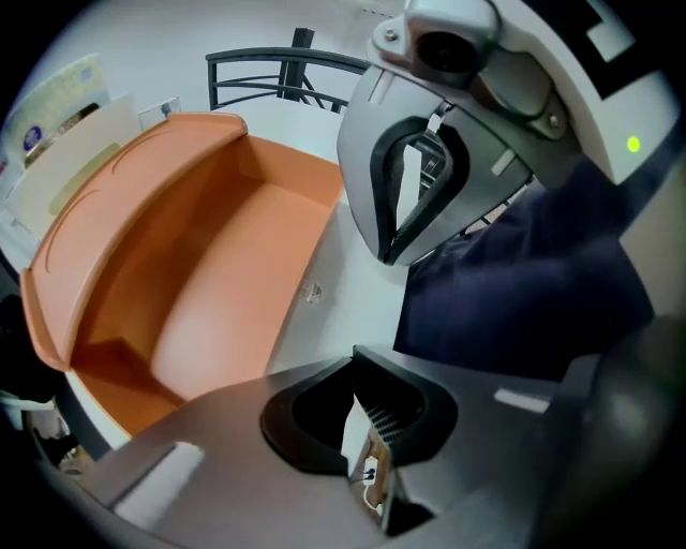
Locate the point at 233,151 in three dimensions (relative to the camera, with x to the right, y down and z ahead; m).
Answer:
(-0.119, -0.128, 0.127)

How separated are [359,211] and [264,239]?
0.095 m

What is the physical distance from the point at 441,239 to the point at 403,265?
3.0cm

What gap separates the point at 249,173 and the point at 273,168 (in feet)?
0.118

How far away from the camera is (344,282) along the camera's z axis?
0.485 ft

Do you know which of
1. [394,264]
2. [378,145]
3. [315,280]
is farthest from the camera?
[315,280]

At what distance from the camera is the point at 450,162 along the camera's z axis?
0.062 m

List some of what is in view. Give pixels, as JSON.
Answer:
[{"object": "back wall", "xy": [279, 70]}]

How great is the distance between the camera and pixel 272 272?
12.8 centimetres

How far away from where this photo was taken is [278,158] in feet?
0.456

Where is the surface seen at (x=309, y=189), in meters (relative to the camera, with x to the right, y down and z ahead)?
(-0.040, -0.091, 0.164)

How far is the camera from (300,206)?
16.5 cm

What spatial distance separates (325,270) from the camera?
147mm

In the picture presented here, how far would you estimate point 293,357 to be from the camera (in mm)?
112

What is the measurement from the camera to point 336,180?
0.151 metres

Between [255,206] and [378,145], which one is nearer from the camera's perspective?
[378,145]

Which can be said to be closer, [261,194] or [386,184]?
[386,184]

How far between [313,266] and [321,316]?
45 millimetres
